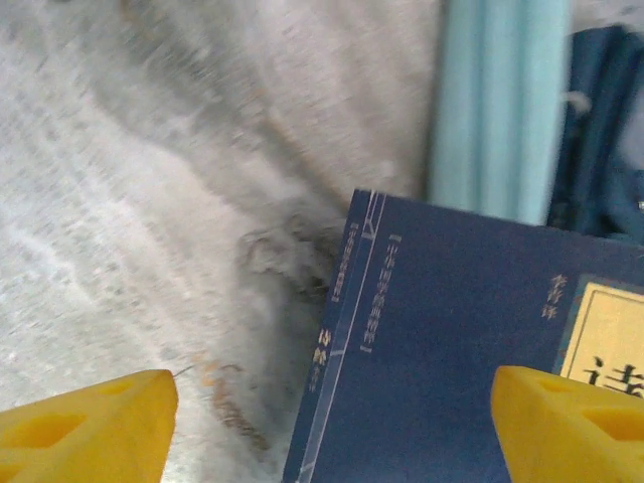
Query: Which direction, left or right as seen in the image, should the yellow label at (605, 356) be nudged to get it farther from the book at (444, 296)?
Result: Right
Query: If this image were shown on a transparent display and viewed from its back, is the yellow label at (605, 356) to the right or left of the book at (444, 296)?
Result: Left
